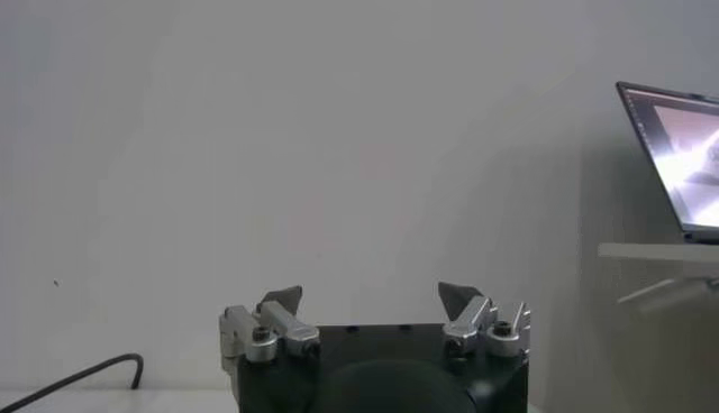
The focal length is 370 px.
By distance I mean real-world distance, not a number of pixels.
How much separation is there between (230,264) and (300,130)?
0.210 m

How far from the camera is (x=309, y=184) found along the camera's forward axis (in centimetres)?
52.5

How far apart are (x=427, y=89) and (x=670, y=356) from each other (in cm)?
56.0

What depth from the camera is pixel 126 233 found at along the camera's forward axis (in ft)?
1.605

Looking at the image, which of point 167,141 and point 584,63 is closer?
point 167,141

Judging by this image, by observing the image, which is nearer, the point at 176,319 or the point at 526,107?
the point at 176,319

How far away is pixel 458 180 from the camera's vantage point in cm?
55.5

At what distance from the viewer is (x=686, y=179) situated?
1.567 feet

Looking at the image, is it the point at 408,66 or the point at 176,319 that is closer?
the point at 176,319

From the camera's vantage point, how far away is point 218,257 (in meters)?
0.501

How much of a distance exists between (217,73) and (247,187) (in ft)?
0.554

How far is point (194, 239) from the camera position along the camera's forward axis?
0.499 m

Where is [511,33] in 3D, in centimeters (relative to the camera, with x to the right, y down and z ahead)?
(24.0, -28.9, 58.9)

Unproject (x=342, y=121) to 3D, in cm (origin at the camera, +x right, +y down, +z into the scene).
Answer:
(-2.9, -13.3, 53.9)

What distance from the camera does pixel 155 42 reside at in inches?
20.16

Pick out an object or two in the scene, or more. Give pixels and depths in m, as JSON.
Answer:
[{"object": "laptop", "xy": [674, 158], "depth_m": 0.490}]

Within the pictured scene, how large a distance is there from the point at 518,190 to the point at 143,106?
555 millimetres

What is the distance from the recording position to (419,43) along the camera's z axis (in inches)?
22.23
